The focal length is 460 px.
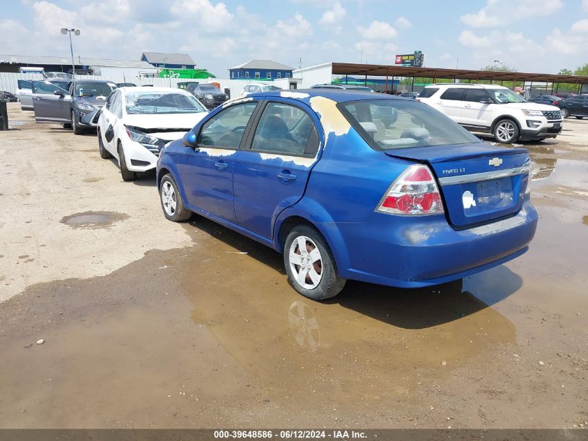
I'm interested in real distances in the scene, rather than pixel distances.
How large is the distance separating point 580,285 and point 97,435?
422cm

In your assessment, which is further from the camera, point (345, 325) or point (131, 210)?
point (131, 210)

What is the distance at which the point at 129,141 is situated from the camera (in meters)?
7.94

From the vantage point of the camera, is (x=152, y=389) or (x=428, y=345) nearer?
(x=152, y=389)

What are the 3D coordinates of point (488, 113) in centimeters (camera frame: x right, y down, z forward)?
(617, -340, 1464)

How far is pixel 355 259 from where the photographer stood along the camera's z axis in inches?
135

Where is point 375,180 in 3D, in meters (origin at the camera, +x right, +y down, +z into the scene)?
(0.57, -0.28, 3.21)

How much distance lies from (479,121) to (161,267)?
42.8 feet

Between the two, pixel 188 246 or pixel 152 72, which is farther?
pixel 152 72

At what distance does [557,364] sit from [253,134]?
122 inches

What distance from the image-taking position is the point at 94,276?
4.46 metres

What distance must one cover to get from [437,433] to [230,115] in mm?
3593

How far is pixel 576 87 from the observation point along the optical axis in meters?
68.5

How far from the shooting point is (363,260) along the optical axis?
133 inches

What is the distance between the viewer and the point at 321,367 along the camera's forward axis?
3061 millimetres

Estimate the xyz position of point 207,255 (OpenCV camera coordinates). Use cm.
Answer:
(-94, 38, 505)

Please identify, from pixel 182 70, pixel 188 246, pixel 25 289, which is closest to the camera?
pixel 25 289

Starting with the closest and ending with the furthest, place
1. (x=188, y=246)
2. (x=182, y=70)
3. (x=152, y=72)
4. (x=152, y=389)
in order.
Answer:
(x=152, y=389) < (x=188, y=246) < (x=182, y=70) < (x=152, y=72)

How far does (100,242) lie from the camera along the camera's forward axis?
5.35 metres

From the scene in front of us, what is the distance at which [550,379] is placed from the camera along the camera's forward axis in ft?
9.69

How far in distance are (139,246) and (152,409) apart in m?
2.88

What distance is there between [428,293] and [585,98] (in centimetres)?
3126

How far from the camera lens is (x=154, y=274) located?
178 inches
